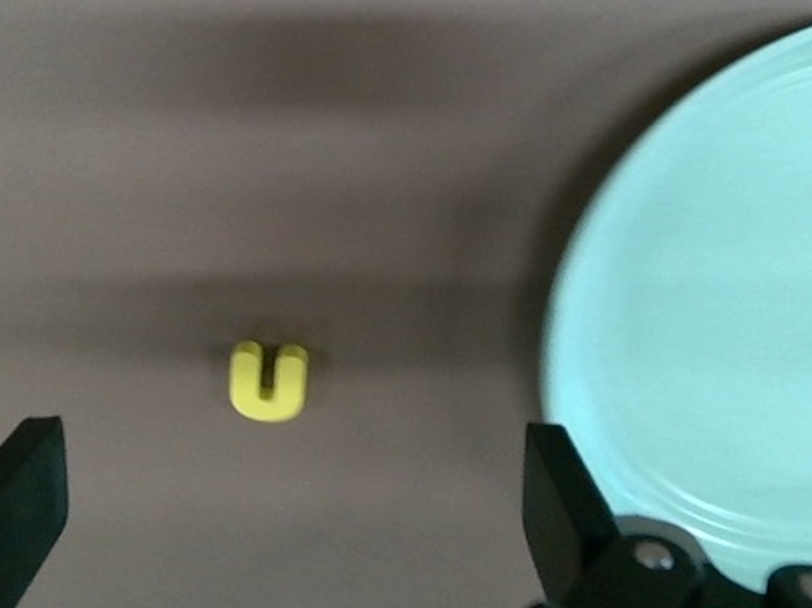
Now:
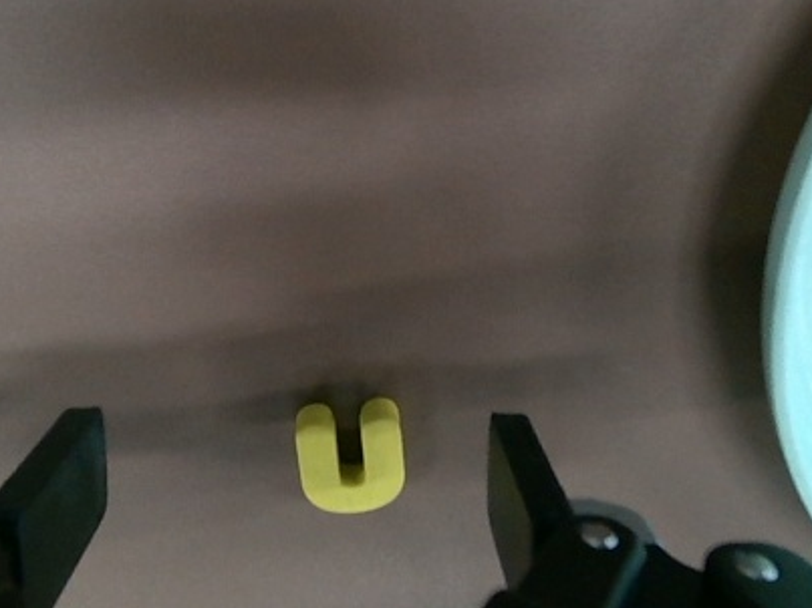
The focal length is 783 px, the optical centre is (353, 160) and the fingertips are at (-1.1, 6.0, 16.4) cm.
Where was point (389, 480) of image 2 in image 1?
[292, 401]
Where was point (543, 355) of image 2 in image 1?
[411, 326]
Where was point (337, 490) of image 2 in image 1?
[254, 401]
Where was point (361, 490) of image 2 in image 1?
[271, 405]
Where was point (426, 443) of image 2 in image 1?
[323, 380]
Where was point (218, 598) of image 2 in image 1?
[157, 468]
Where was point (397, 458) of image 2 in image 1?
[300, 386]
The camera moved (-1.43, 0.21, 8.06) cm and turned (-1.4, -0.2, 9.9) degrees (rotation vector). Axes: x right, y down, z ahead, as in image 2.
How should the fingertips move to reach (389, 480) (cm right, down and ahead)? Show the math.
In image 1: (292, 401)
Lens distortion: small
Corrected for the turn = (292, 401) rotated by (1.4, 0.2, -9.9) degrees = (336, 387)
Parallax in y = 387 - 480 = -93 px
Pixels from centre = 387 - 160 = 227 px
Depth = (focal length * move down - pixels from centre * move ahead) / parallax = (783 * 0.21 - 227 * 8.06) / (-93) = (164.43 - 1829.62) / (-93) = -1665.19 / (-93) = 17.9 cm
Right of the camera = (x - centre x) * depth / focal length = (389 - 353) * 17.9 / 783 = 0.8 cm
Down from the camera = (y - centre y) * depth / focal length = (480 - 160) * 17.9 / 783 = 7.3 cm
From the fingertips = (right, down, depth) - fingertips = (0.8, 7.3, 17.9) - (-1.1, 6.0, 16.4) = (1.9, 1.3, 1.5) cm
Would the fingertips close on that exact spot? maybe
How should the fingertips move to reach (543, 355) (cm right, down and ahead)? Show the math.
In image 1: (411, 326)
Lens distortion: small
Corrected for the turn = (411, 326) rotated by (1.4, 0.2, -9.9) degrees = (439, 294)
Parallax in x = 439 - 543 = -104 px
Pixels from centre = 439 - 353 = 86 px
Depth = (focal length * move right - pixels from centre * move ahead) / parallax = (783 * (-1.43) - 86 * 8.06) / (-104) = (-1119.69 - 693.16) / (-104) = -1812.85 / (-104) = 17.4 cm
Right of the camera = (x - centre x) * depth / focal length = (543 - 353) * 17.4 / 783 = 4.2 cm
Down from the camera = (y - centre y) * depth / focal length = (355 - 160) * 17.4 / 783 = 4.3 cm
From the fingertips = (right, down, depth) - fingertips = (4.2, 4.3, 17.4) - (-1.1, 6.0, 16.4) = (5.3, -1.7, 1.0) cm
Would the fingertips close on that exact spot? no
